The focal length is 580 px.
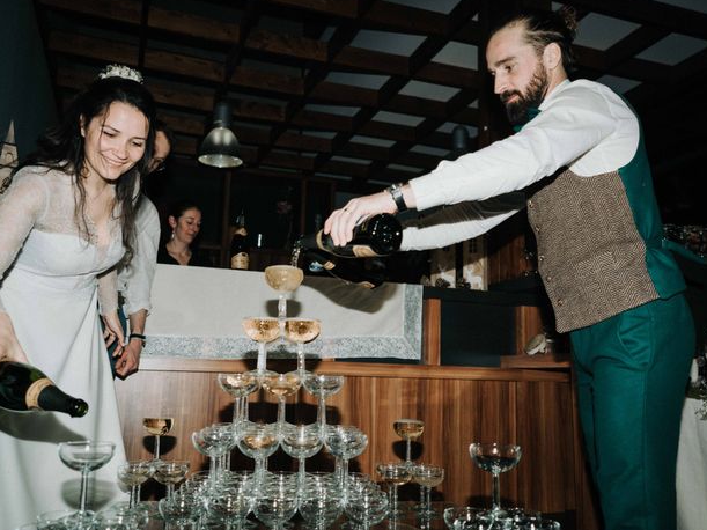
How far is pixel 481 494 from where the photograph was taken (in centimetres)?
283

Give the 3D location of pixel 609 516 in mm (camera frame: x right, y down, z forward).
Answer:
(562, 553, 1278)

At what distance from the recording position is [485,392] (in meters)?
2.96

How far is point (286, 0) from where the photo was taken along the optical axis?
408 centimetres

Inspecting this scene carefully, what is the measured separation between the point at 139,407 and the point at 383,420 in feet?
3.60

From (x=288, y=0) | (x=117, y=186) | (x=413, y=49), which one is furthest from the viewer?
(x=413, y=49)

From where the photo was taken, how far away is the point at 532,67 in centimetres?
151

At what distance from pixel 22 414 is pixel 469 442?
2.04 m

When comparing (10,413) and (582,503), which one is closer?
(10,413)

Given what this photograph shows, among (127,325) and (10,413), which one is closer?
(10,413)

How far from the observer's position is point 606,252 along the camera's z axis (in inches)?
53.2

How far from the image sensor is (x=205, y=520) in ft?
4.11

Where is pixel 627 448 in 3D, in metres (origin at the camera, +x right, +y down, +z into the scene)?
(0.59, 0.39, 1.24)

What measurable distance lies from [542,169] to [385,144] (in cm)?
582

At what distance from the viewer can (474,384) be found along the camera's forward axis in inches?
116

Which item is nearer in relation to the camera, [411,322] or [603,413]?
[603,413]

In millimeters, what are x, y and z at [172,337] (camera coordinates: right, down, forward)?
(-831, 333, 2677)

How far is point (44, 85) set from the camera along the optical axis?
15.5ft

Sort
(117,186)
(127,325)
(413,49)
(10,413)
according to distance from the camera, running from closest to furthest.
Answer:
(10,413) < (117,186) < (127,325) < (413,49)

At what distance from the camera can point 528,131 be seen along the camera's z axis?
1.24 meters

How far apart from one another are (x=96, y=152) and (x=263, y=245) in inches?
208

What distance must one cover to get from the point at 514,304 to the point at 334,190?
4.39 m

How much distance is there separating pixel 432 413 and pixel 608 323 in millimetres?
1625
